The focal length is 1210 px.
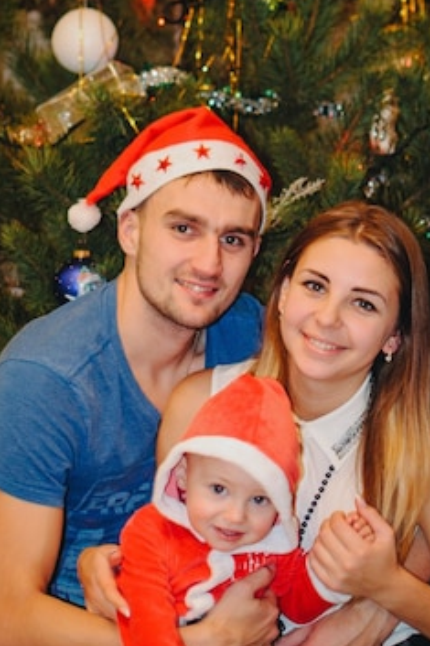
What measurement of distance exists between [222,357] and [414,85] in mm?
699

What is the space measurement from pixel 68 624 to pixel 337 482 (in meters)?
0.44

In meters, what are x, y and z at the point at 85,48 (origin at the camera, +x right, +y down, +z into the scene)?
(-0.27, -0.56, 2.50)

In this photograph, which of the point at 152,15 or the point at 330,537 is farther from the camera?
the point at 152,15

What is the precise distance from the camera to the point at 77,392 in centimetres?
181

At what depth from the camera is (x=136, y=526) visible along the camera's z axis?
1699 mm

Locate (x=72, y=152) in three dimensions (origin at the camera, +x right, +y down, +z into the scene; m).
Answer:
(-0.27, -0.33, 2.35)

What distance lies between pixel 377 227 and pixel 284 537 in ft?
1.54

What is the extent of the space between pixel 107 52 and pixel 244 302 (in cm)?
70

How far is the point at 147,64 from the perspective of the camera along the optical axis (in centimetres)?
246

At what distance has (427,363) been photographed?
179cm

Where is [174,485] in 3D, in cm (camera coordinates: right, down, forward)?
(-6, 23, 169)

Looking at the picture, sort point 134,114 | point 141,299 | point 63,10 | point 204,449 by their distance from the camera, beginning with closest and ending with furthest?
point 204,449
point 141,299
point 134,114
point 63,10

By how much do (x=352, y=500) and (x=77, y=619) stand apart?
1.41ft

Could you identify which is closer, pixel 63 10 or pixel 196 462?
pixel 196 462

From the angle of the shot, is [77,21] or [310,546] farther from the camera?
[77,21]

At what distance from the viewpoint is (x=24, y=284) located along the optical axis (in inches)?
94.5

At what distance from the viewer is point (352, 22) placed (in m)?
2.45

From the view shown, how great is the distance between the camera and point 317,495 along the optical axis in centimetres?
178

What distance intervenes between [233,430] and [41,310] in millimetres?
845

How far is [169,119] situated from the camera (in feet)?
6.52

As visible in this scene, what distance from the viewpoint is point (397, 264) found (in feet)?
5.78

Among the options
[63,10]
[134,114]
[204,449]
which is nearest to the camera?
[204,449]
